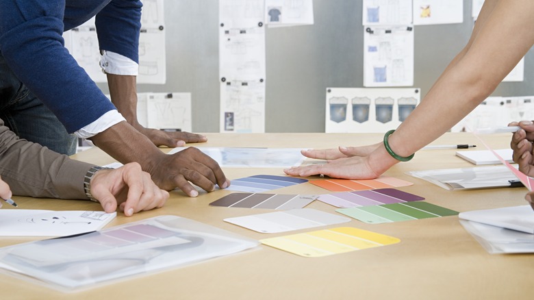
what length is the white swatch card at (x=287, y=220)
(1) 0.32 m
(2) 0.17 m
(2)
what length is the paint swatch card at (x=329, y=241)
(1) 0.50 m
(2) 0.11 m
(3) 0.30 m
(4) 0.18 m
(4)
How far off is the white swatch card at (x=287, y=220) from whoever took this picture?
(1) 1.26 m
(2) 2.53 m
(1)
